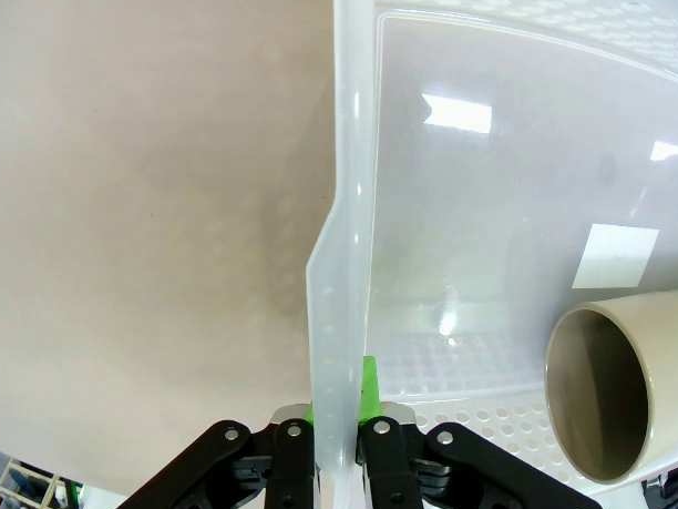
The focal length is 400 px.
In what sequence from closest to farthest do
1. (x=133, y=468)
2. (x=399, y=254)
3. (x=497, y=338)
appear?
(x=399, y=254) < (x=497, y=338) < (x=133, y=468)

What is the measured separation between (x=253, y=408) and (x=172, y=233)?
4.58 inches

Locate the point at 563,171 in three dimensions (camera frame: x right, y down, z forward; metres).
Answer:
(0.091, -0.034, 0.144)

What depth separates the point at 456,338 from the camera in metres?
0.191

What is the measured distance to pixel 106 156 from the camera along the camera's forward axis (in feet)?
0.475

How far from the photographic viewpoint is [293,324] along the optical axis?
18.7cm

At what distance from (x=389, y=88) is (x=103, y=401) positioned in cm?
25.3

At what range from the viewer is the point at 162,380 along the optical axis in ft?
0.691

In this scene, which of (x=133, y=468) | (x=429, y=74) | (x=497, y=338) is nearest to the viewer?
(x=429, y=74)

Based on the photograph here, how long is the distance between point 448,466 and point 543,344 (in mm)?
136

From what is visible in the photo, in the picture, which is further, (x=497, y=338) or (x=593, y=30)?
(x=497, y=338)

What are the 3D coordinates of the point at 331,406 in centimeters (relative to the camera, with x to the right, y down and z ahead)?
(-0.2, 4.0, 10.1)

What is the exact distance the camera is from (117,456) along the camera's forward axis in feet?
0.860

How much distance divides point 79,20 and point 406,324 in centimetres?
19.5

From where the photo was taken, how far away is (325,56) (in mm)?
128

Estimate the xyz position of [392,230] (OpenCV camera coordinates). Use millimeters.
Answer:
(22, -10, 161)

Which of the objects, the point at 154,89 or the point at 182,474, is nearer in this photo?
the point at 182,474

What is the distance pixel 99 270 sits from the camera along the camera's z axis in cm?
17.2

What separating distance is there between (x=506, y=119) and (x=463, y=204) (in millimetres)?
38

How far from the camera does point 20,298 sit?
183mm

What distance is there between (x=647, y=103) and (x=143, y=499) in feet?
0.720

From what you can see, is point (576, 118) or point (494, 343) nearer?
point (576, 118)

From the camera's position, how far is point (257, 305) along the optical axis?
182 mm
